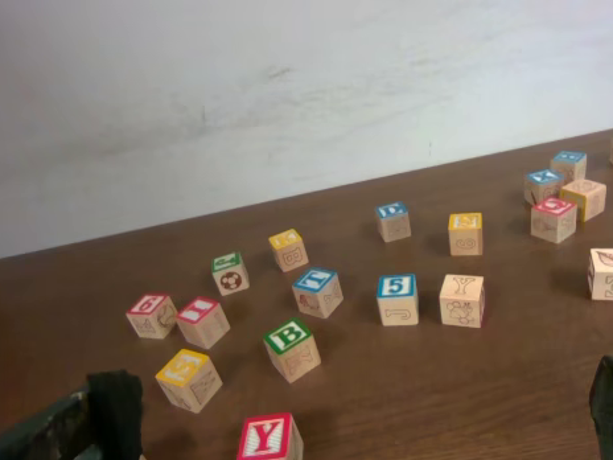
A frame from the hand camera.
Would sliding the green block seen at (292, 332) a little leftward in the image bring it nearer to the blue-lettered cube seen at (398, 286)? no
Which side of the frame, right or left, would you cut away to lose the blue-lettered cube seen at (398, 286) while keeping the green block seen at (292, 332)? right
